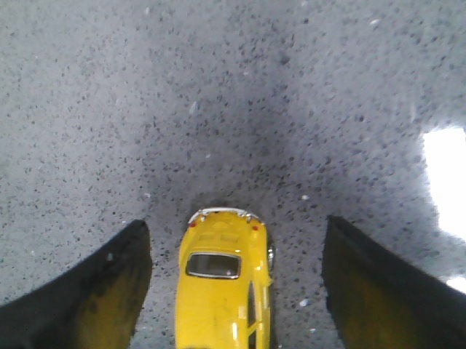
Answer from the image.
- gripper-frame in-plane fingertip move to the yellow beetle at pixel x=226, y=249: 0.2 cm left, 2.1 cm down.
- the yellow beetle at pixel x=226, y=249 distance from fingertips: 4.3 cm.
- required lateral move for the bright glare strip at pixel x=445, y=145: Right.
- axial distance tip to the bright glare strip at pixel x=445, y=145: 4.9 cm.
